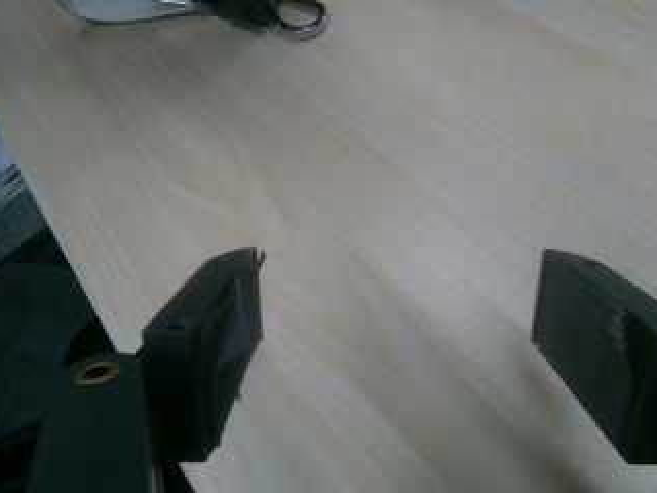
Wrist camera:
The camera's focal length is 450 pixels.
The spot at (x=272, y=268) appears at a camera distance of 15.0 centimetres.
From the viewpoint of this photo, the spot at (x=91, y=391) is 6.3 centimetres away.
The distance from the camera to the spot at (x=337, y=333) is 13.4 centimetres.
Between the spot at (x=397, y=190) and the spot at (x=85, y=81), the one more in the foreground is the spot at (x=397, y=190).
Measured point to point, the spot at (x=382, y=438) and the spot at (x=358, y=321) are 3.3 centimetres apart.
